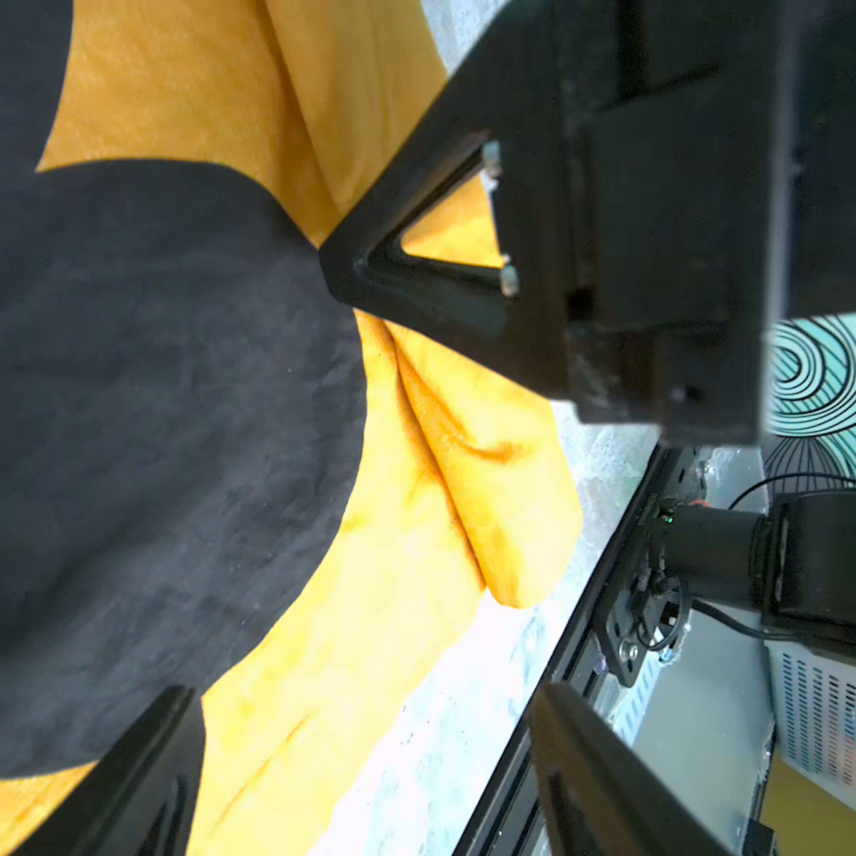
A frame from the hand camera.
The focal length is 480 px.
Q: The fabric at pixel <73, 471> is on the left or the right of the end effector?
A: Left.
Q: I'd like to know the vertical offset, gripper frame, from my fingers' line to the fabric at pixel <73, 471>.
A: Up 2.2 cm.
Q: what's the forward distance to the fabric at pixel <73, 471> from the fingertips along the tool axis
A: Around 4.5 cm.
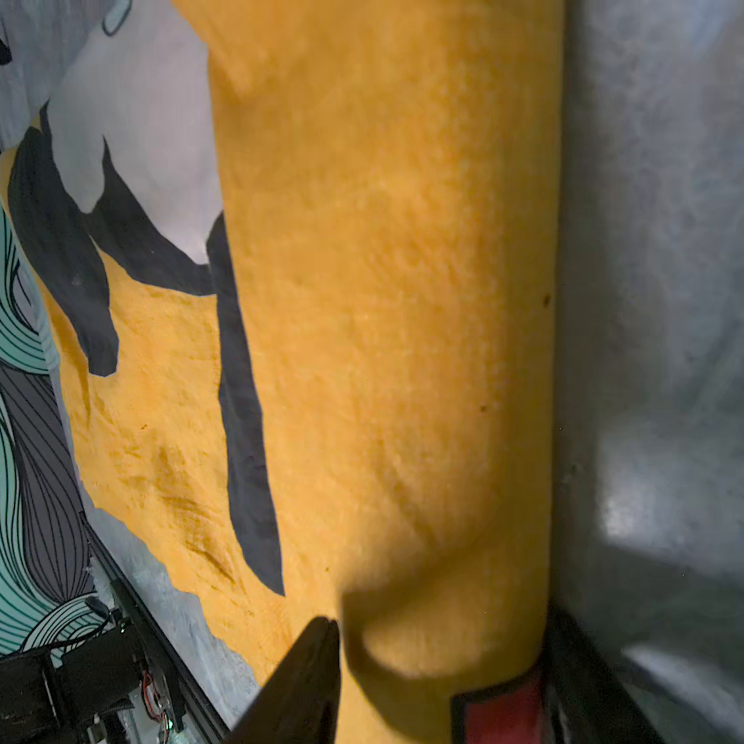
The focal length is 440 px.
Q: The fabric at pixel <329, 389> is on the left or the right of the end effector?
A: Left.
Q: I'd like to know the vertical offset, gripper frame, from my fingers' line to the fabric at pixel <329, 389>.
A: Up 4.9 cm.
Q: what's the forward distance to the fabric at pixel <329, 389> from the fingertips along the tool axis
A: Around 1.6 cm.
